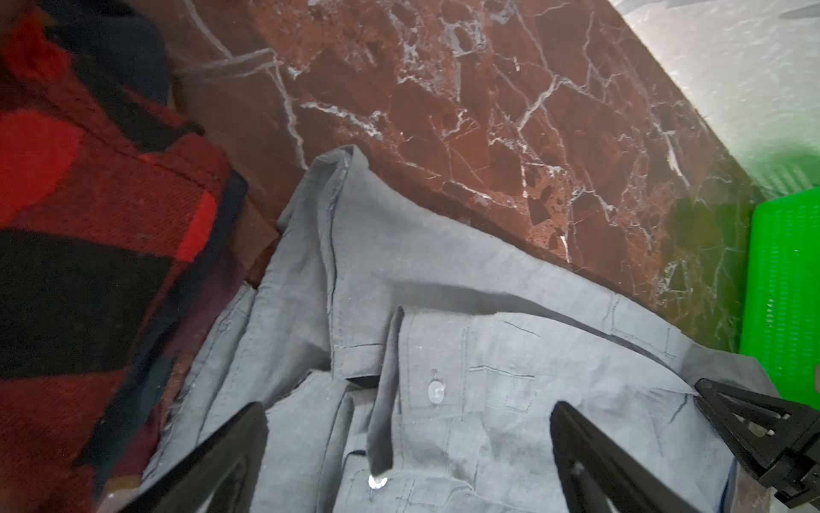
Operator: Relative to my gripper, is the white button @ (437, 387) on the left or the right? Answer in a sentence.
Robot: In this image, the white button @ (437, 387) sits on the gripper's right.
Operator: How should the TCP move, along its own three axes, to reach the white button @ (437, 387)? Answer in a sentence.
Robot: The fingertips will meet the white button @ (437, 387) after a gripper-frame move of 0.019 m to the right, 0.062 m down and 0.065 m forward.
